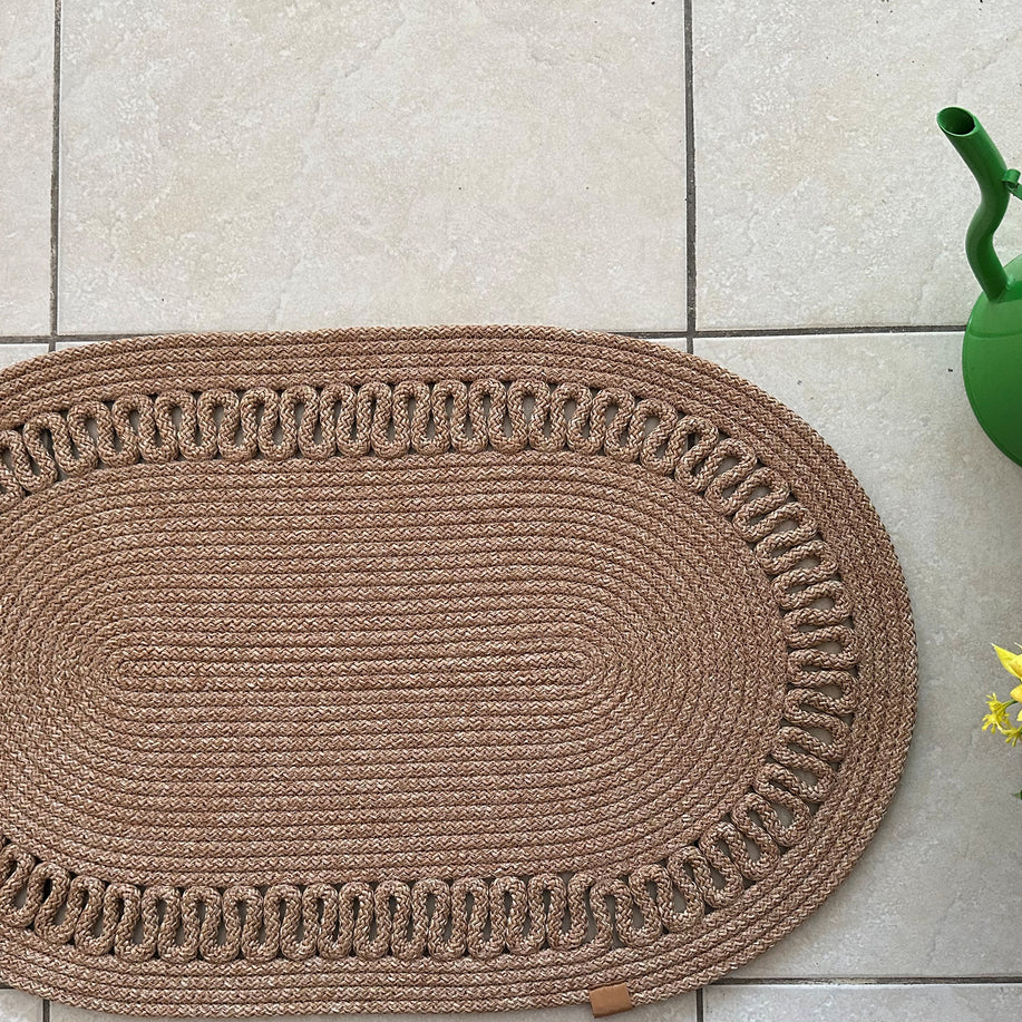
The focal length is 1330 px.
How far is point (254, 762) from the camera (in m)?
0.903
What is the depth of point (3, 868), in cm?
90.7
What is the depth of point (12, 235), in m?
0.928
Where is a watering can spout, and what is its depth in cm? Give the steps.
Pixel: (990, 195)
Opposite edges: (962, 108), (998, 298)
Span in pixels = √((998 − 962)² + (298 − 108)²) = 193 px
Physical span ≈ 10.9 cm
Distance from the camera = focal length × physical span ÷ span in pixels = 1330 × 10.9 ÷ 193 = 75.1 cm
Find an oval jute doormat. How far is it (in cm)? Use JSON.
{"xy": [361, 674], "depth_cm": 90.5}
